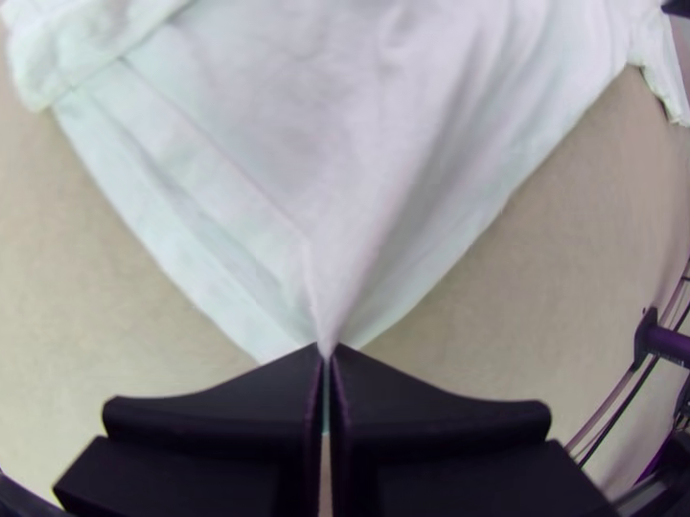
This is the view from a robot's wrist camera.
[INFO] point column 210, row 186 depth from viewpoint: 13 cm.
[INFO] point column 144, row 281 depth from viewpoint: 12 cm.
[INFO] point column 581, row 183 depth from viewpoint: 17 cm.
[INFO] point column 253, row 265 depth from viewpoint: 13 cm.
[INFO] point column 352, row 240 depth from viewpoint: 14 cm.
